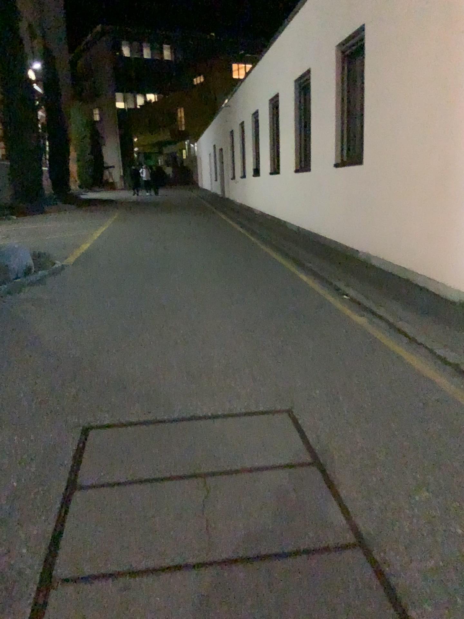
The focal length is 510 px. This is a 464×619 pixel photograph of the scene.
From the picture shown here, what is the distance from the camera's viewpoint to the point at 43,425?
9.42 ft

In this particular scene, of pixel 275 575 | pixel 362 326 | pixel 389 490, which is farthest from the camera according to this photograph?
pixel 362 326

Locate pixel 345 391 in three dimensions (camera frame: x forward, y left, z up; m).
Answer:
(3.25, -0.72, -0.56)

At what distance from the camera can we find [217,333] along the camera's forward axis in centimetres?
439

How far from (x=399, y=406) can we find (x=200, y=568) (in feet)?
5.47

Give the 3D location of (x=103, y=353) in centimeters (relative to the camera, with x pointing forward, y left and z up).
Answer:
(396, 98, -39)

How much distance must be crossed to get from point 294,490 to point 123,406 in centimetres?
126

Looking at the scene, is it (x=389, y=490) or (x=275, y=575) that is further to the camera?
(x=389, y=490)

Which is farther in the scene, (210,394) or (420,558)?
(210,394)

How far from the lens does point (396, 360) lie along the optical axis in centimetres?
377

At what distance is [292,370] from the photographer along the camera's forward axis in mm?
3615

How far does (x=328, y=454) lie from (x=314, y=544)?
0.65 metres

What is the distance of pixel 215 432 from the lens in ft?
9.09

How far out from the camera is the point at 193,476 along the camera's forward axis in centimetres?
239

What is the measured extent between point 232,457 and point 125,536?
70 cm

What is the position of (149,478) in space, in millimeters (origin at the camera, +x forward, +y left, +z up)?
(2371, 375, -812)

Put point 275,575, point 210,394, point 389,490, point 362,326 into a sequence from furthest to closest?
point 362,326, point 210,394, point 389,490, point 275,575

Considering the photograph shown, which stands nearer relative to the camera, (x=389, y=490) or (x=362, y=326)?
(x=389, y=490)

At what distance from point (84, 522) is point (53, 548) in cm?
17

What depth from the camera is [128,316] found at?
4875 millimetres

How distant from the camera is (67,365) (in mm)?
3727

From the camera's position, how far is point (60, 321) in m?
4.75

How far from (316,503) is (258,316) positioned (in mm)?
2744
